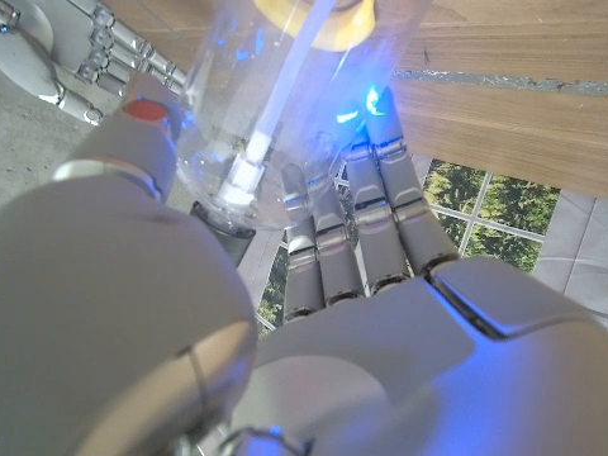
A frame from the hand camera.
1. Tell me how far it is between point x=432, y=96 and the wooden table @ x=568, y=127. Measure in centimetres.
16.5 centimetres.
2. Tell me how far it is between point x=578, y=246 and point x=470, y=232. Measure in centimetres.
16.1 centimetres.
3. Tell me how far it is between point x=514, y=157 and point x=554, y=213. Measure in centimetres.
12.3 centimetres.
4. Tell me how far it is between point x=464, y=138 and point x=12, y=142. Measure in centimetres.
92.5 centimetres.
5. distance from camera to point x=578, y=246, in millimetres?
418 millimetres.
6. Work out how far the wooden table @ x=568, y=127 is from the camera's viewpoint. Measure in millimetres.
309 millimetres.
